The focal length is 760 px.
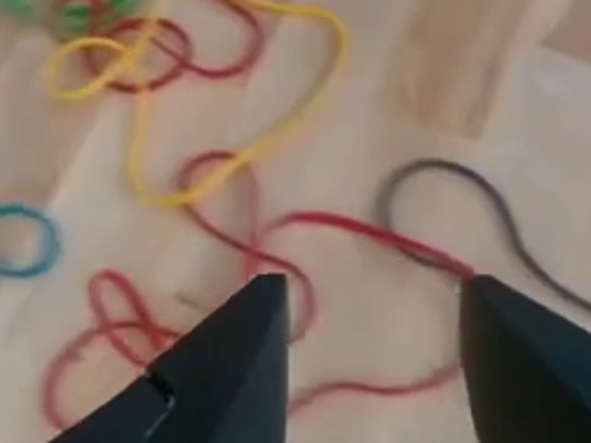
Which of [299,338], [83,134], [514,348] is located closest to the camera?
[514,348]

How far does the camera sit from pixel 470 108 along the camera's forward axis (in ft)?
0.915

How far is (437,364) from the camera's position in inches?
9.78

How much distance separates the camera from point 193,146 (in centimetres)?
27.6

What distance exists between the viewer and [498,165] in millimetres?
271

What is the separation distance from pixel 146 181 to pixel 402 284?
0.096m

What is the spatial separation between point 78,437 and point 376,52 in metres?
0.243

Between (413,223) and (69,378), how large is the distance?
4.91 inches

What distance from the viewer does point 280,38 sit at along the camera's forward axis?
29.1 cm

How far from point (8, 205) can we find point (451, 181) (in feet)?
0.511

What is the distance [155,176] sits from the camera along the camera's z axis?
272mm

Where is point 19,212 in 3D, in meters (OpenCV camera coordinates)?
(-0.096, -0.004, 0.269)

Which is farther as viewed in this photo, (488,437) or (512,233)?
(512,233)

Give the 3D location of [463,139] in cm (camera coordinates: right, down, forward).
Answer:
(6.1, -3.0, 27.5)

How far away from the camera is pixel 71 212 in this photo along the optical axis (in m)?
0.269

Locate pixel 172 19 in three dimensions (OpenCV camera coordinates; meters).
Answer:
(-0.047, -0.078, 0.294)

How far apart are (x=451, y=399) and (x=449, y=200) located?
2.68 inches

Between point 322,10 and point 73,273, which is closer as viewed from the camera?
point 73,273

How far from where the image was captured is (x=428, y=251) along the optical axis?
0.855 ft

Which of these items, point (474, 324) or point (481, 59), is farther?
point (481, 59)

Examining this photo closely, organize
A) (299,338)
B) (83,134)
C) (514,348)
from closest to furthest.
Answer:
(514,348) < (299,338) < (83,134)

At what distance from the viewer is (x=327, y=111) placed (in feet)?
0.918
